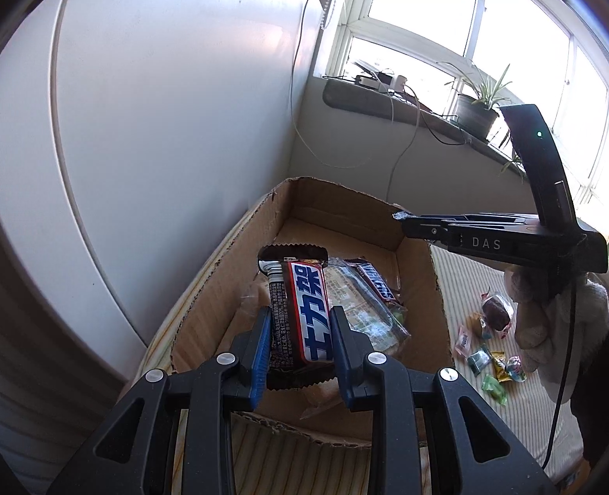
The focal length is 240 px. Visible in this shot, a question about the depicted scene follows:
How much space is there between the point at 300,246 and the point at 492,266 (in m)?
0.956

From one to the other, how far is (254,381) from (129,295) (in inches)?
5.02

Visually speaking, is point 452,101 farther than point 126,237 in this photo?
Yes

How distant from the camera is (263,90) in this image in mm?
278

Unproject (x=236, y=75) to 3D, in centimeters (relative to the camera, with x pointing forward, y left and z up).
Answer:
(19.3, 6.8, 17.6)

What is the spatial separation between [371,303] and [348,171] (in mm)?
535

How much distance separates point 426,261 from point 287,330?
0.175m

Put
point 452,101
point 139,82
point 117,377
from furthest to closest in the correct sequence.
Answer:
point 452,101 > point 117,377 > point 139,82

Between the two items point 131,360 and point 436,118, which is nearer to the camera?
point 131,360

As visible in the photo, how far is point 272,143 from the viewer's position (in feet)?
1.371

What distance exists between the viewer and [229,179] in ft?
0.923

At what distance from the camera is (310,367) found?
0.101 m

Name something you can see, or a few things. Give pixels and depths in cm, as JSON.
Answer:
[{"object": "chocolate bar", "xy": [304, 312], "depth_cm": 11.2}]

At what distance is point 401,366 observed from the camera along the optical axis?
0.072 metres

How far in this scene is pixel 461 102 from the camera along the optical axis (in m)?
0.510

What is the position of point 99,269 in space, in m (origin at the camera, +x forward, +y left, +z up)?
(0.101, 0.118, -0.012)

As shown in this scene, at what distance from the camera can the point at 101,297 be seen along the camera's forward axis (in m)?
0.103

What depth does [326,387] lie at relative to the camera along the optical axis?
0.128 metres
